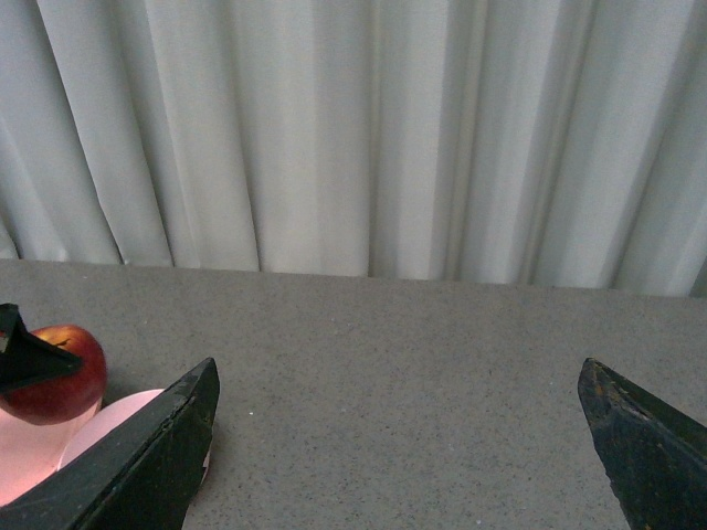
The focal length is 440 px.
Prompt: How far from the camera would you say point [178, 338] is?
Response: 56.5 centimetres from the camera.

Prompt: How far apart, point to point, are point [313, 49] and point [57, 175]?
Response: Estimated: 41.8 centimetres.

Prompt: How far into the scene is point [57, 175], counting from the camera?
Response: Point [57, 175] sits about 63.4 centimetres away.

Prompt: What's the range from the camera to point [137, 233]?
Response: About 67.9 centimetres.

Prompt: Quick one: depth of point [162, 198]?
Response: Roughly 66.9 centimetres.

Prompt: Looking at this photo, what's the depth of point [65, 401]?
Response: Around 33.9 centimetres.

Prompt: Could you figure out which of point [313, 49] and point [147, 298] is farther away?
Response: Point [147, 298] is further.

Prompt: Not the pixel distance, the real one: how far is point [178, 338] from point [65, 401]?
Response: That's roughly 22.7 centimetres.

